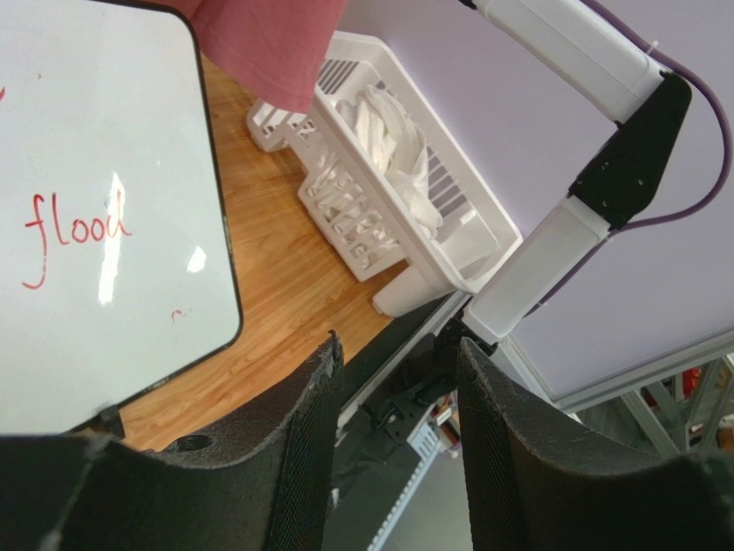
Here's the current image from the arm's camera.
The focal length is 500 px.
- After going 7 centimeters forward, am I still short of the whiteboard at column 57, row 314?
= Yes
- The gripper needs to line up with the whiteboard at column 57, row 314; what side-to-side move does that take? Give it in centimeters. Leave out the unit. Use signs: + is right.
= -24.1
